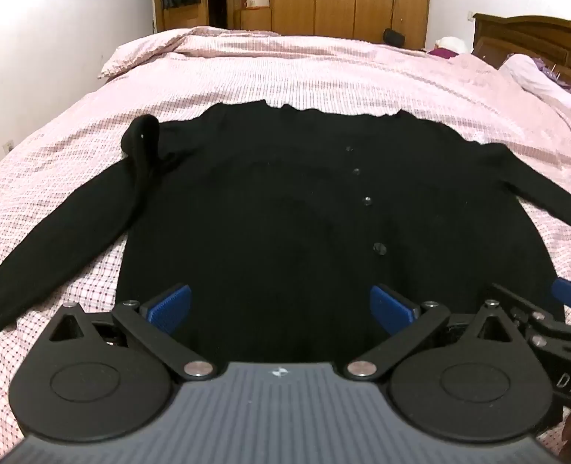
The 3D distance between point <388, 183> and point <312, 293> comes to 15.9 centimetres.
Point <424, 43> sits 212.7 centimetres from the camera.
Seen from the camera, point <56, 201> lies at a depth of 26.0 centimetres.
